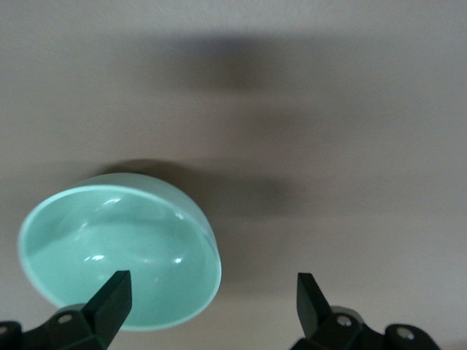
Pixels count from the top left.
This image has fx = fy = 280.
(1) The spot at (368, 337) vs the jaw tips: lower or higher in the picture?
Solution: The spot at (368, 337) is lower in the picture.
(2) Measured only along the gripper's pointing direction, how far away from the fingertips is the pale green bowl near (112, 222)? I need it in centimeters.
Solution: The forward distance from the fingertips along the approach axis to the pale green bowl near (112, 222) is 6.8 centimeters.
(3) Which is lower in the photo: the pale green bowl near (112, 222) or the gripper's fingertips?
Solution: In the photo, the gripper's fingertips appear lower than the pale green bowl near (112, 222).
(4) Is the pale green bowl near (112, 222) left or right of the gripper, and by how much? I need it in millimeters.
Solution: The left/right displacement of the pale green bowl near (112, 222) relative to the tool tip is 88 millimeters left.
